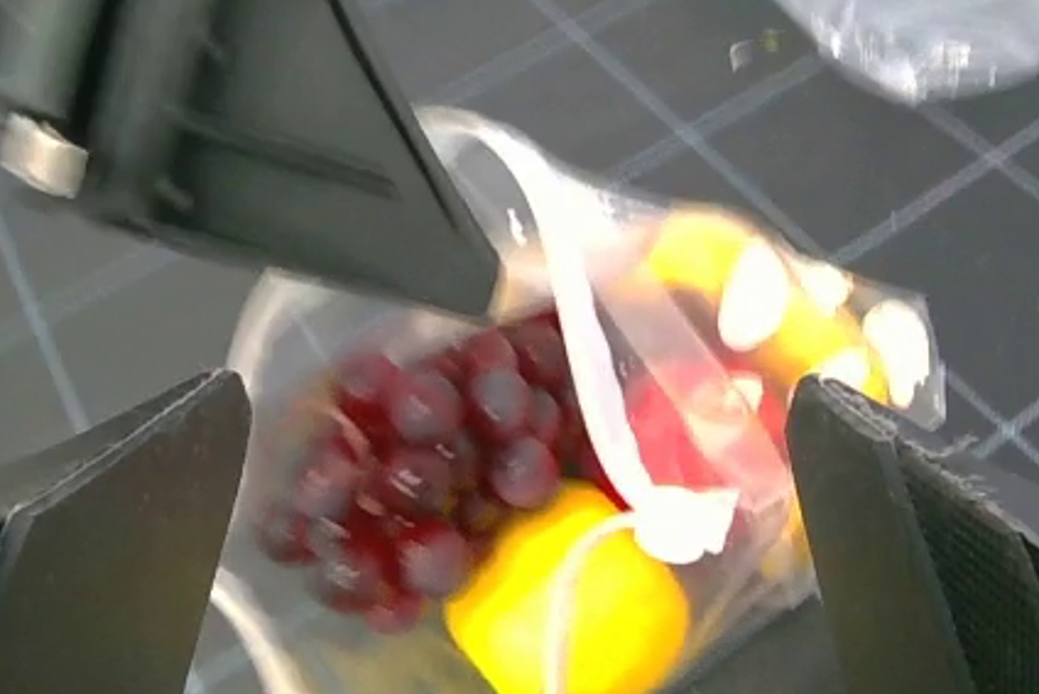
true width of the red fruit seen at (523, 472)	0.8 inches
the bag seen at (474, 562) observed depth	11.5 inches
the red fruit seen at (523, 472) distance from lens	11.0 inches
point-to-point distance the red fruit seen at (523, 472)–the bag seen at (474, 562)	1.4 inches
